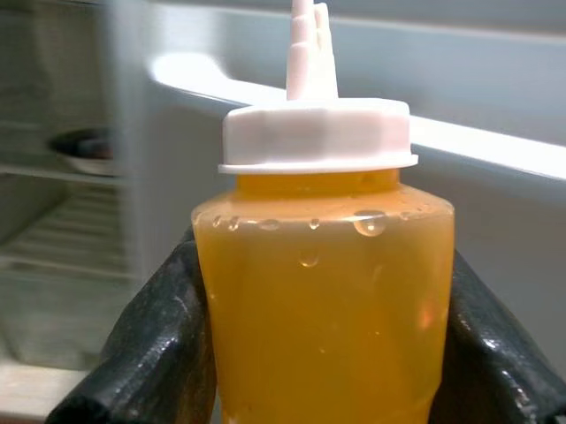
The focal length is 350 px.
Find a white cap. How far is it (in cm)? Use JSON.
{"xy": [315, 132], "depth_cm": 5.9}
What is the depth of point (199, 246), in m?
0.07
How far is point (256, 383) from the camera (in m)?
0.06
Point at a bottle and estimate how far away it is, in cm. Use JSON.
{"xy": [325, 255], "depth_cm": 5.5}
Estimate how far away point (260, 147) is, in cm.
6.2
